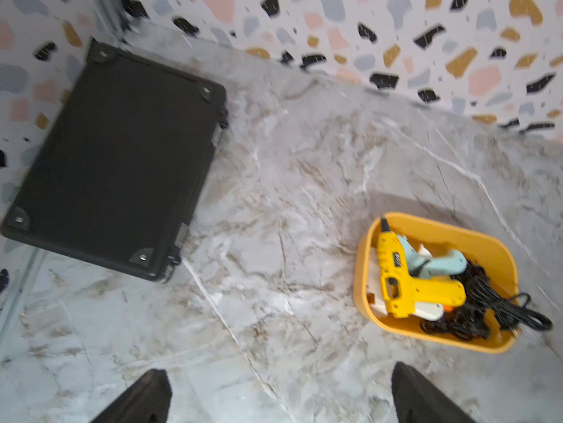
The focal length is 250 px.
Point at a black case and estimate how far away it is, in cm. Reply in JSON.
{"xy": [105, 200], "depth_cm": 33.8}
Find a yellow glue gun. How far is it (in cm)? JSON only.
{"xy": [404, 290], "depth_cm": 34.1}
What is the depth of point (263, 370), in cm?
37.6
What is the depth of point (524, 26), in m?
0.38
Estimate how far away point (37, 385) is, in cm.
33.9
